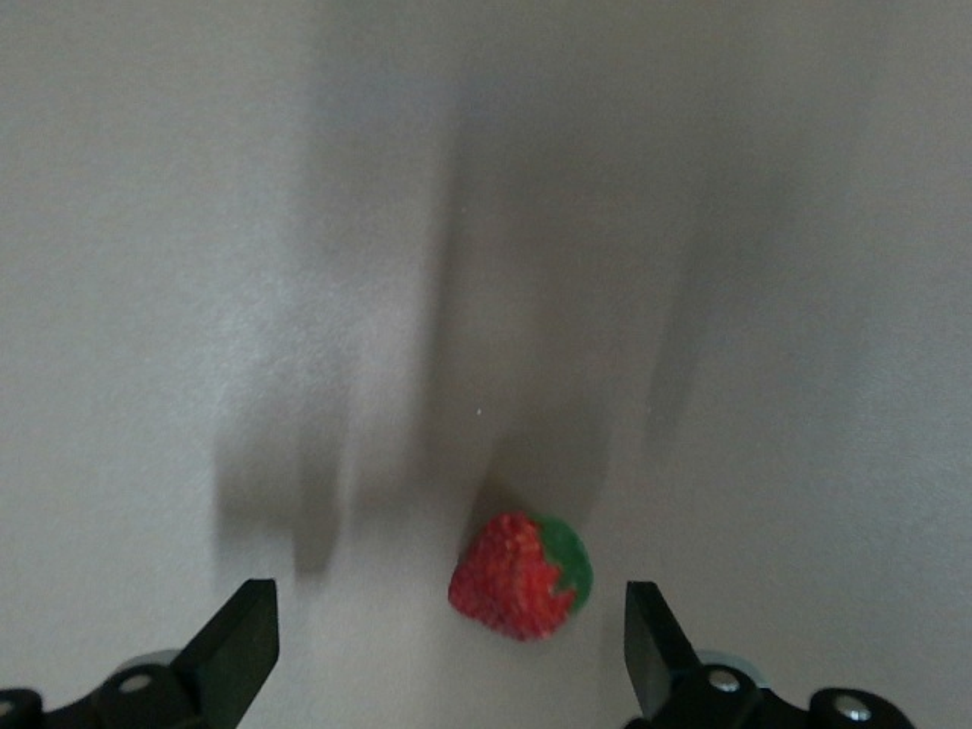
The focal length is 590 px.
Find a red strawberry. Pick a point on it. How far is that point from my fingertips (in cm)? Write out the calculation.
Where the fingertips would meet: pixel (453, 593), depth ≈ 16.4 cm
Red strawberry: pixel (521, 580), depth ≈ 15.6 cm
Ahead = object depth - fingertip depth = 15.6 - 16.4 = -0.8 cm
Right of the fingertips ≈ 1.9 cm
Down from the fingertips ≈ -0.6 cm
Total distance = sqrt(ahead^2 + right^2 + down^2) = sqrt((-0.8)^2 + 1.9^2 + (-0.6)^2) = 2.1 cm
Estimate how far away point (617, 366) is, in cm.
16.6
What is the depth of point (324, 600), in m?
0.170
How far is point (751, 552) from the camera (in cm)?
18.0
